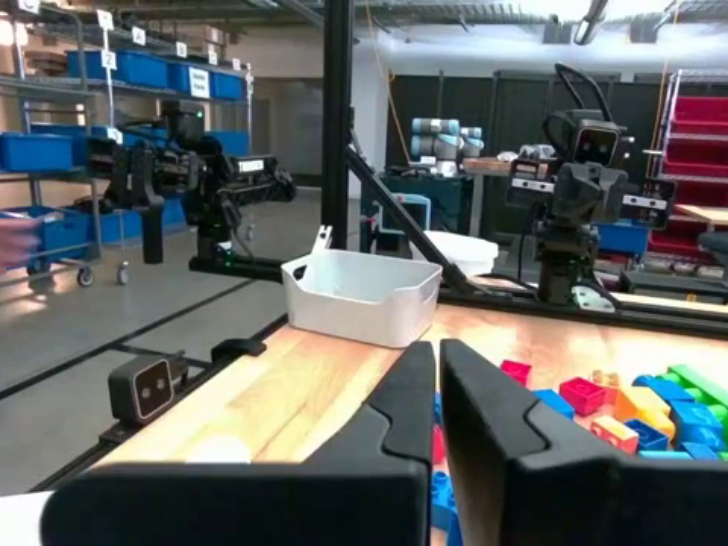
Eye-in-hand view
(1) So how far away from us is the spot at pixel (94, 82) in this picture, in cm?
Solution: 370 centimetres
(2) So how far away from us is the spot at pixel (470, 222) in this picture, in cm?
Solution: 282 centimetres
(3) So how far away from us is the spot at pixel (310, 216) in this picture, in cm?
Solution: 528 centimetres
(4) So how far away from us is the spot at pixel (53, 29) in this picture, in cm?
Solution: 384 centimetres
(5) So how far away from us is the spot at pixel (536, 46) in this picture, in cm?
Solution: 505 centimetres
